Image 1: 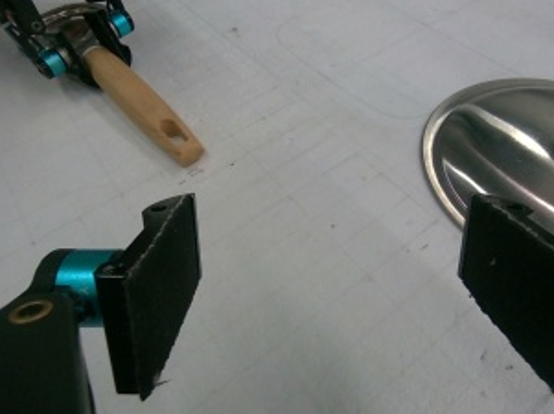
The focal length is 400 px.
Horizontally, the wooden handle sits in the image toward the left.
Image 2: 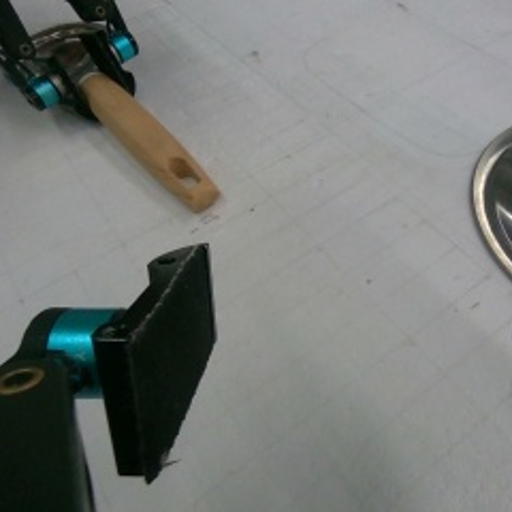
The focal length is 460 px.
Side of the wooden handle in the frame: left.
